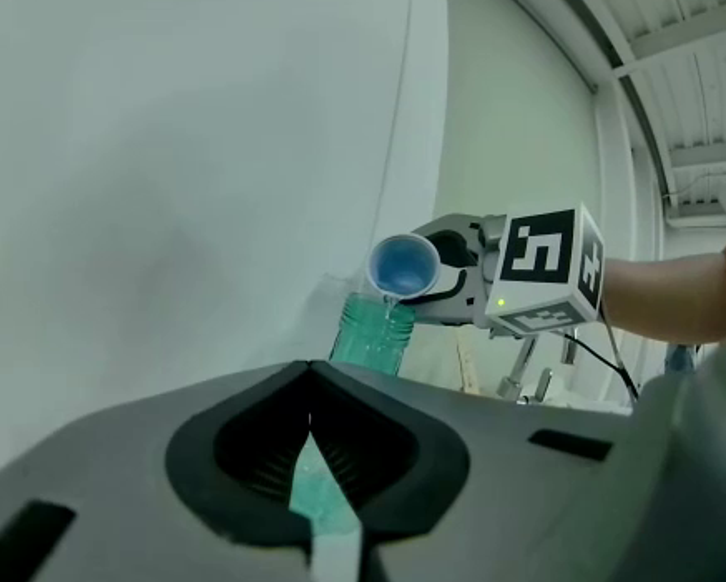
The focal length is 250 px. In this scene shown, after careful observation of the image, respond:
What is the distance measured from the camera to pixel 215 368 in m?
0.277

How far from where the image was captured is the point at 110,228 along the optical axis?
18.9cm

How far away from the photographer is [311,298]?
31.4cm

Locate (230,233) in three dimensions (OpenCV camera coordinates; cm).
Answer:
(-15.2, -6.3, 25.4)

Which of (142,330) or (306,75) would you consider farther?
(306,75)

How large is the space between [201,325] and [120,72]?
0.352m

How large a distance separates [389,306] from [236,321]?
0.183m

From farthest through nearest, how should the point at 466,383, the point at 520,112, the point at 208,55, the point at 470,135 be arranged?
1. the point at 520,112
2. the point at 470,135
3. the point at 466,383
4. the point at 208,55

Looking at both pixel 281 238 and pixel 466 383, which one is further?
pixel 466 383

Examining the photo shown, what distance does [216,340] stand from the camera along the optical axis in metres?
0.271

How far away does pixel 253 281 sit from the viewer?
27.8cm

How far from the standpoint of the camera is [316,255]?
0.306 metres

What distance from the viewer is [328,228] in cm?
30.6

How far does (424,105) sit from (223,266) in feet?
1.284

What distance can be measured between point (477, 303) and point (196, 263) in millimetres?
294

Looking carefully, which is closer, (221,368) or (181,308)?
(181,308)

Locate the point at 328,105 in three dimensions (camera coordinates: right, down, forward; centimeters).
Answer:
(-3.7, -24.5, 27.4)

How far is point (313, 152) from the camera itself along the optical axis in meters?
0.278

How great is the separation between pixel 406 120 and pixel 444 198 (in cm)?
28.0

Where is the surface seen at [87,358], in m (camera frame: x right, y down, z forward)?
(-0.332, 0.108, 0.201)

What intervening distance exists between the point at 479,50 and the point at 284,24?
75.5cm

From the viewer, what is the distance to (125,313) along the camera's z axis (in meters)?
0.216

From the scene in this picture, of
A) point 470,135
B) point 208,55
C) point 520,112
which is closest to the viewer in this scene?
point 208,55
